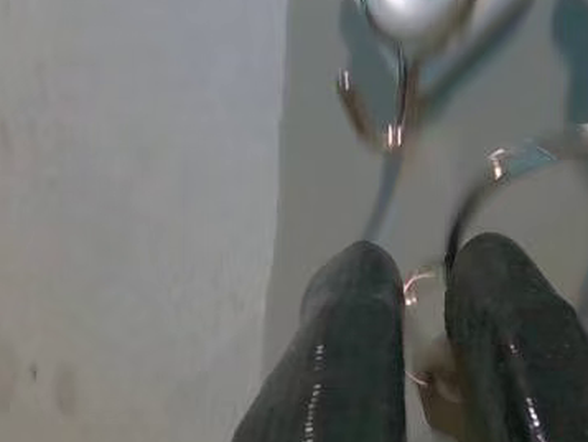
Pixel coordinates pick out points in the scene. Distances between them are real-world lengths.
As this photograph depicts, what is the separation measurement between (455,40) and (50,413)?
0.282 m

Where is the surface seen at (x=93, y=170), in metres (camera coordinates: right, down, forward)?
(-0.081, -0.021, 0.286)

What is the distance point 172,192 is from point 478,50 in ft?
0.436

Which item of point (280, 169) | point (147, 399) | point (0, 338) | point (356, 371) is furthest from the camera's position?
point (0, 338)

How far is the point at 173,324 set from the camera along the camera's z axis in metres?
0.240

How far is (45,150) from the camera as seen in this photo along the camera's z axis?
12.85 inches

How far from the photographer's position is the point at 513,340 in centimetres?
6.8

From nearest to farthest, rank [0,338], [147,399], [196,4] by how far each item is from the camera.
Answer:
[196,4], [147,399], [0,338]

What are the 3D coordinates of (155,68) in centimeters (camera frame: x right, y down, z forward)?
(-4.7, -5.3, 24.2)

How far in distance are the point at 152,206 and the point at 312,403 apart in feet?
0.632

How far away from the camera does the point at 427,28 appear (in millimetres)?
138

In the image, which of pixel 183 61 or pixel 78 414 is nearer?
pixel 183 61

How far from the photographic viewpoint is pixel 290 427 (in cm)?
6.3

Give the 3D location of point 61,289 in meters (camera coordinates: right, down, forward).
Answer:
(-0.104, 0.031, 0.317)

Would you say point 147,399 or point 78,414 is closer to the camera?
point 147,399

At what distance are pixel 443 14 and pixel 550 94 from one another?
0.096 feet

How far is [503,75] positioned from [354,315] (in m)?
0.074

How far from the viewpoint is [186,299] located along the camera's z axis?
232 mm

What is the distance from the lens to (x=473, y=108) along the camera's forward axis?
13.3 cm

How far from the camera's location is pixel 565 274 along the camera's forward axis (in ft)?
0.383

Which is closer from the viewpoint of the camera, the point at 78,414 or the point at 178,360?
the point at 178,360

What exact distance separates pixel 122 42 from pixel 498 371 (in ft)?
0.750

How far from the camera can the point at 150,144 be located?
24.8 centimetres
